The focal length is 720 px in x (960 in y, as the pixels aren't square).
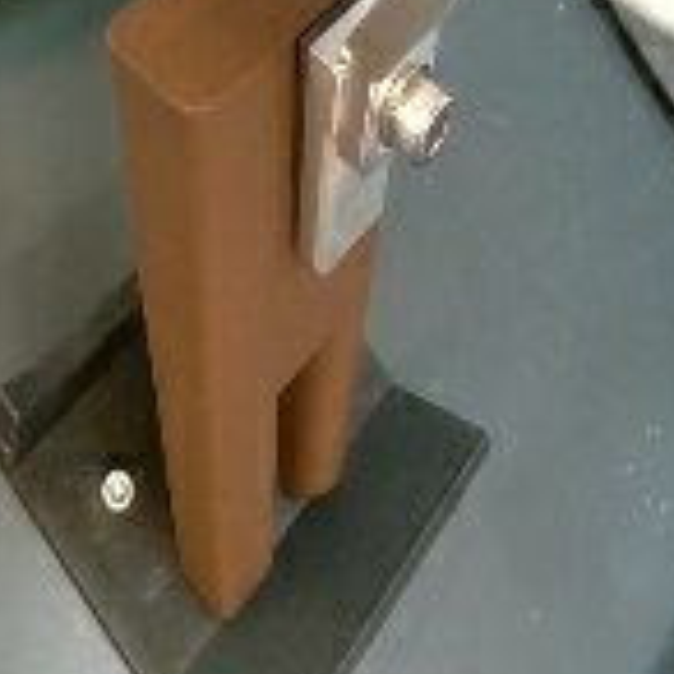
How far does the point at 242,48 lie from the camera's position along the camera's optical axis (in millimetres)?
116

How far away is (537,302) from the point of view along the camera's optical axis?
12.73 inches

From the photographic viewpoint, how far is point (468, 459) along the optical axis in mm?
246

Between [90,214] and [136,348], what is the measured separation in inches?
1.64

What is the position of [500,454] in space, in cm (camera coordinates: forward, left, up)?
(29.9, -6.4, -3.5)

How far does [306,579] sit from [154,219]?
126 millimetres

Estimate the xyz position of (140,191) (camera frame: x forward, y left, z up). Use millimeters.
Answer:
(131, 37, 20)

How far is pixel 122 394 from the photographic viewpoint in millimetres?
228

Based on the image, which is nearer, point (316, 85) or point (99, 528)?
point (316, 85)

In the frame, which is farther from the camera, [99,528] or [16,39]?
[16,39]

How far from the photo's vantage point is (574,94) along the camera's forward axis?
361 mm

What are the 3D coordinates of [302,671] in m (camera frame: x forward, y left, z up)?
(0.212, 0.011, -0.073)

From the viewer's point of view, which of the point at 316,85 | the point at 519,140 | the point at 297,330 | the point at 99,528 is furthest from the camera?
the point at 519,140

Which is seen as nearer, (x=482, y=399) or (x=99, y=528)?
(x=99, y=528)

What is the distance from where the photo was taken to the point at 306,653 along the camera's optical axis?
216 mm

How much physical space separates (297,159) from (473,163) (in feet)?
0.66

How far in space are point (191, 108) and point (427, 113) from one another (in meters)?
0.04

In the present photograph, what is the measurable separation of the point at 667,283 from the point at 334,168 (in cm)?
27.7

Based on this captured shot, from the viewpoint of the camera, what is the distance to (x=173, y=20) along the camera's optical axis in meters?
0.12

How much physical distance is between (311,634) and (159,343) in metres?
0.10

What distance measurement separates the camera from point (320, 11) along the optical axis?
12.1cm

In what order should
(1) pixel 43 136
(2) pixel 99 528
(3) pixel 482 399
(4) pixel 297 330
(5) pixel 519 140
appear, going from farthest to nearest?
(5) pixel 519 140, (3) pixel 482 399, (1) pixel 43 136, (2) pixel 99 528, (4) pixel 297 330

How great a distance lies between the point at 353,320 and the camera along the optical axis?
195 mm
